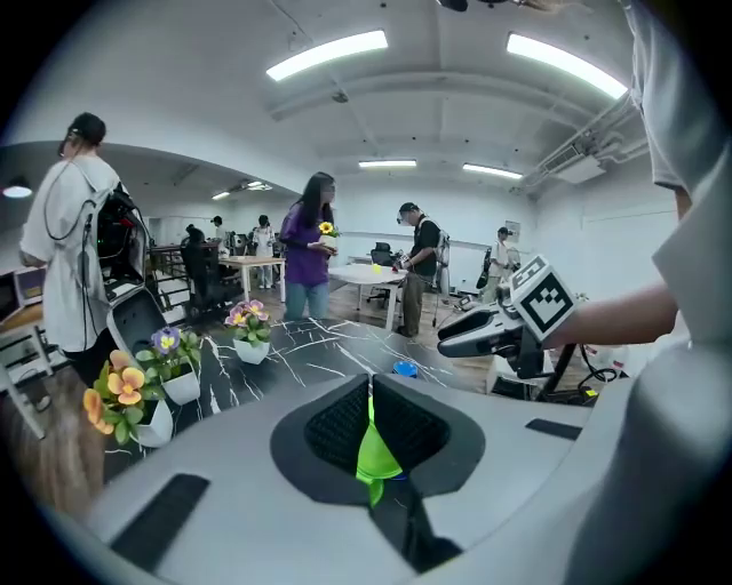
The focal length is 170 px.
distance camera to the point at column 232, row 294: 6 feet.
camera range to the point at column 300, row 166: 10 feet.
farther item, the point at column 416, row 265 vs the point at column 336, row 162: The point at column 336, row 162.
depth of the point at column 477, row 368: 5 feet.
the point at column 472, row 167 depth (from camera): 9 feet.
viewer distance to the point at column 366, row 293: 12 feet.
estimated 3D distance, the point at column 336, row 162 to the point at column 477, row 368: 17 feet.
